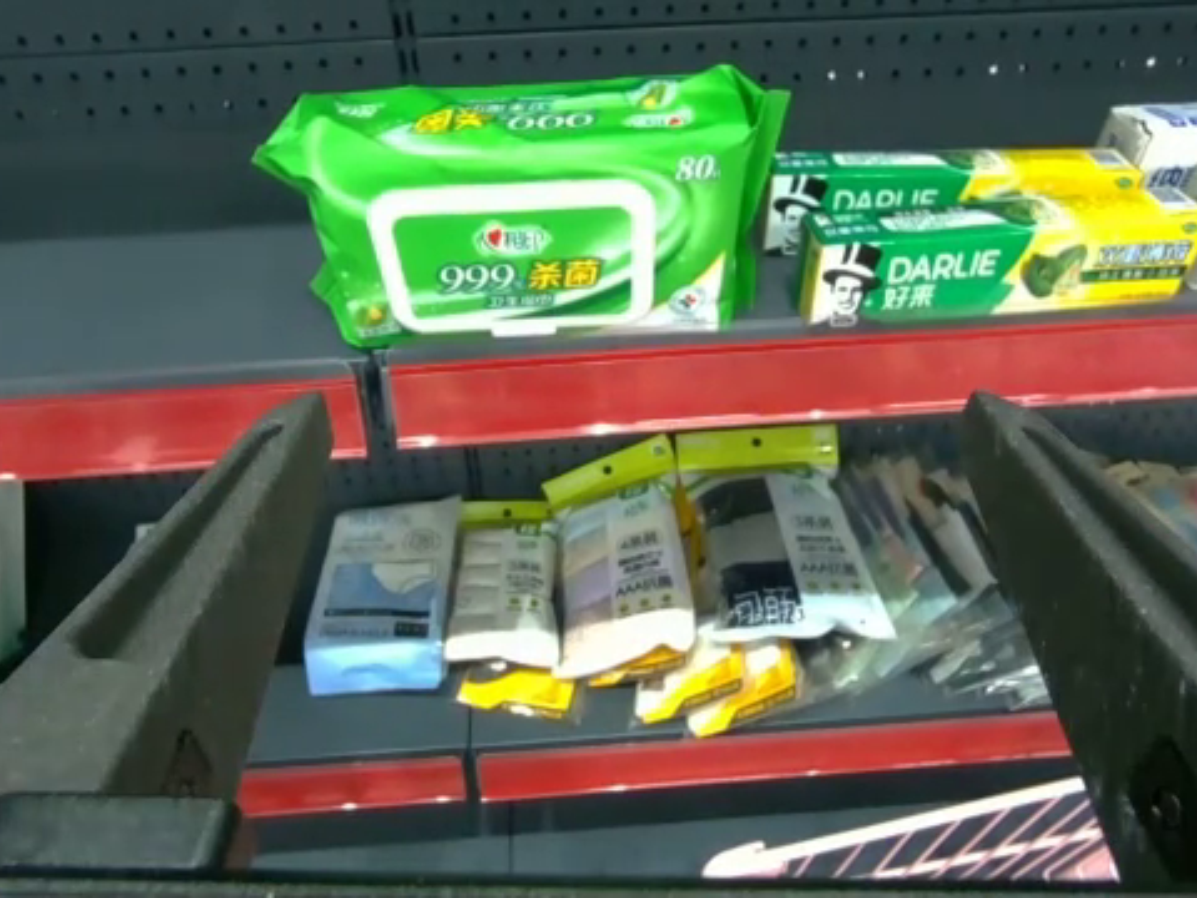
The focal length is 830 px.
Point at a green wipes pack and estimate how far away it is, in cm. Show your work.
Location: (519, 213)
Endpoints: (314, 223), (765, 194)
Apparent span = √((765 - 314)² + (223 - 194)²) = 452 px
Real span ≈ 18.4 cm
Depth = focal length × real span / apparent span = 830 × 18.4 / 452 = 33.8 cm
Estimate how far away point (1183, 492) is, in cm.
85.4
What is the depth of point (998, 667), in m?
0.760
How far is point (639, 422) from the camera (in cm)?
39.5
